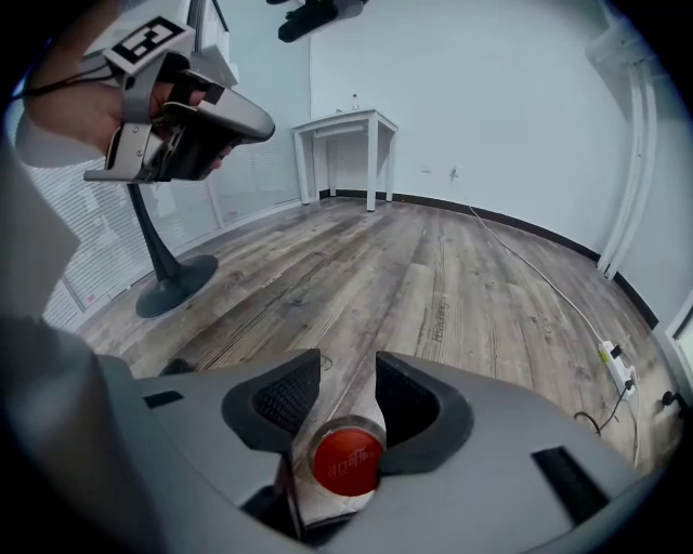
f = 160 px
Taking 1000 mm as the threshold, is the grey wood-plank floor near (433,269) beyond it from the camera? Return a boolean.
False
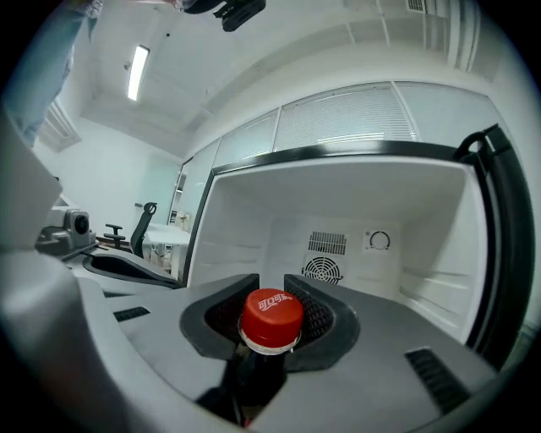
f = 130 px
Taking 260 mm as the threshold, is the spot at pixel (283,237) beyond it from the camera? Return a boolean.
True
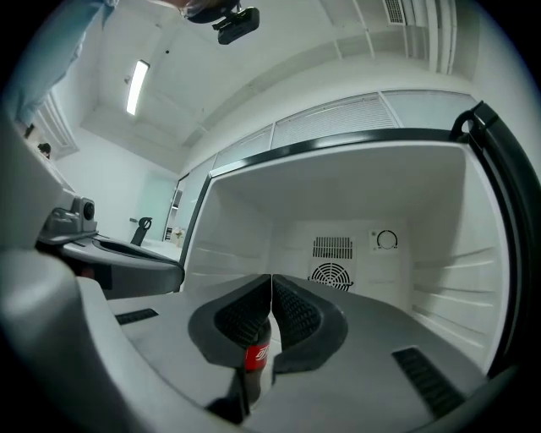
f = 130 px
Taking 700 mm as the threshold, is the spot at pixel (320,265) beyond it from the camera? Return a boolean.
False
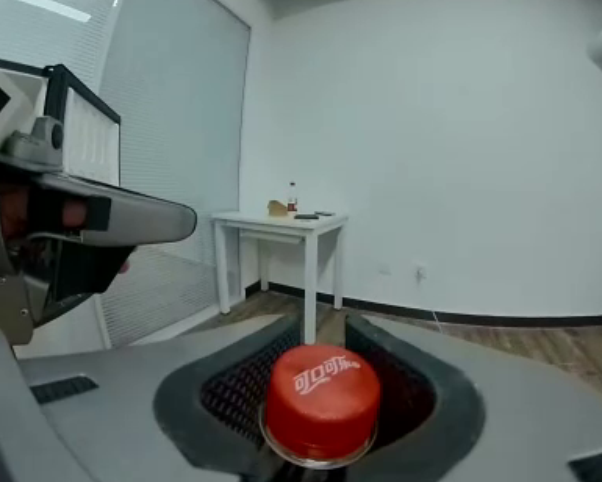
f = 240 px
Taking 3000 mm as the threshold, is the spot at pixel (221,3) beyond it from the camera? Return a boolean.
False
